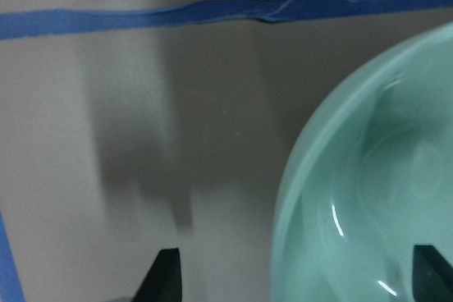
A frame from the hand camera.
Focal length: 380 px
jaw alignment to the green bowl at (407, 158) = right: 5.2 centimetres and up: 3.8 centimetres
the green bowl approach-axis distance ahead of gripper = 1.7 centimetres
